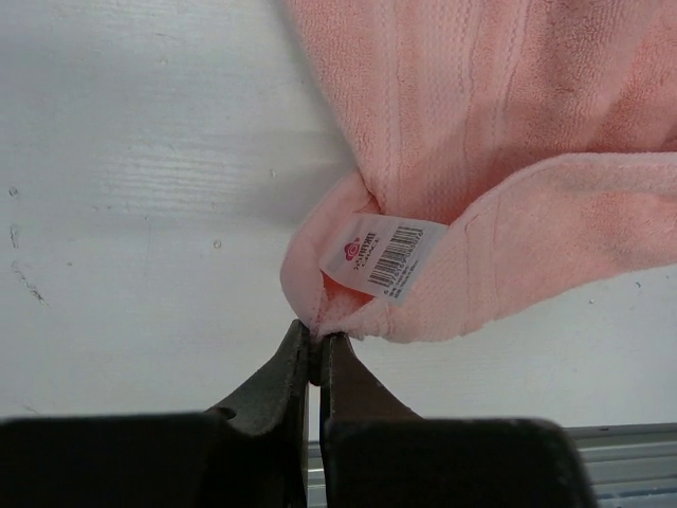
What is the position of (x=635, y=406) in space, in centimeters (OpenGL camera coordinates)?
(22.4, -11.6, -31.5)

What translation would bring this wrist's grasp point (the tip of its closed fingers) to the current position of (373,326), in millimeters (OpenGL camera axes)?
(19, -2, -11)

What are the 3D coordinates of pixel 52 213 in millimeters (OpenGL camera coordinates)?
(-140, 21, -194)

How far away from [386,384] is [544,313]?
111mm

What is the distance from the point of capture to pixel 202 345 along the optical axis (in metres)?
0.238

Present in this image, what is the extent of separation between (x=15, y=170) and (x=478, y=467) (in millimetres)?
227

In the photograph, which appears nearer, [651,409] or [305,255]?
[305,255]

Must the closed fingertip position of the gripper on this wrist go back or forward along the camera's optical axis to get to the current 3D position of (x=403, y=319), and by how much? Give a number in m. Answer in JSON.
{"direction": "forward", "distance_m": 0.034}

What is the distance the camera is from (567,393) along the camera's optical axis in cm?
29.7

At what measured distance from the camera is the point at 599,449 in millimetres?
330

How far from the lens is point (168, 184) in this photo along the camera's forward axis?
195mm

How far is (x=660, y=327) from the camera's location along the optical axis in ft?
0.918

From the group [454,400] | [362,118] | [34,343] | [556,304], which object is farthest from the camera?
[454,400]

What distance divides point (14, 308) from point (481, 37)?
0.865ft

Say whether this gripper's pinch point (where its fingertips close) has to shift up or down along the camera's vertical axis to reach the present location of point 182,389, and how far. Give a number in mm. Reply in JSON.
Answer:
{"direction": "down", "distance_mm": 57}

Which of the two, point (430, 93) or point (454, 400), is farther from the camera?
point (454, 400)

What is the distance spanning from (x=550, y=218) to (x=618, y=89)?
0.212ft

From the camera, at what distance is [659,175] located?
18.0 centimetres

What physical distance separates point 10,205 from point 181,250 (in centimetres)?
7.8

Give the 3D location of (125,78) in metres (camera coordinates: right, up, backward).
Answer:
(-0.094, 0.076, -0.173)

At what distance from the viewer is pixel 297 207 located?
20.9cm

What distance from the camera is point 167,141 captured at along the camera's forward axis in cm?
18.7

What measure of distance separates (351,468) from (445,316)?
176mm

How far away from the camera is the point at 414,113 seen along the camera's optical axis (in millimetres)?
185

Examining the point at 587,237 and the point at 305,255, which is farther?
the point at 587,237

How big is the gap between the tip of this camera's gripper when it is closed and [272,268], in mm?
82

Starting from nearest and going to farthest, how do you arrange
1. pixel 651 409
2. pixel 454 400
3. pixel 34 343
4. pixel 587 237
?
pixel 587 237 → pixel 34 343 → pixel 454 400 → pixel 651 409
